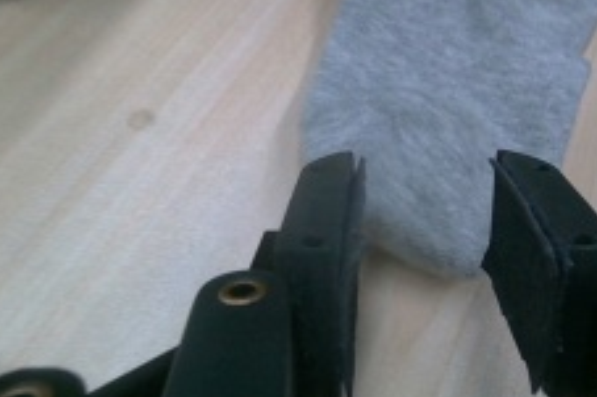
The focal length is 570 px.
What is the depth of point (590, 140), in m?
0.169
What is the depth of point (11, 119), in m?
0.132
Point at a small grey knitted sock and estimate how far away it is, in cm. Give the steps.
Location: (451, 82)
Opposite edges: (331, 28), (573, 109)
Size in pixels = √((573 - 331)² + (109 - 28)²) = 255 px
Physical size ≈ 7.1 cm
Distance = focal length × physical size / size in pixels = 570 × 7.1 / 255 = 15.9 cm
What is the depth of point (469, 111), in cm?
15.3
